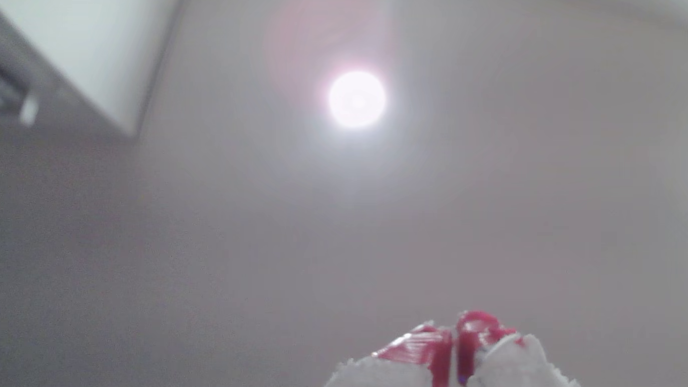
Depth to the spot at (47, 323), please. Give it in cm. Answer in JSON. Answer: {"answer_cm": 70.7}
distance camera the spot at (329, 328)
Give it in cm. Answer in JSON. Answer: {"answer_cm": 70.7}
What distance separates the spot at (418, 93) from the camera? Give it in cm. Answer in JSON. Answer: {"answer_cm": 77.8}
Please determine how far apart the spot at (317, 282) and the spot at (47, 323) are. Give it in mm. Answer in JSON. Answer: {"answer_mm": 374}
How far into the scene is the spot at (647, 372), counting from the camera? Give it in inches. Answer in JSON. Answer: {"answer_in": 27.1}
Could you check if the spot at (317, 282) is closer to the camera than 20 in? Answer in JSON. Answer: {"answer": false}
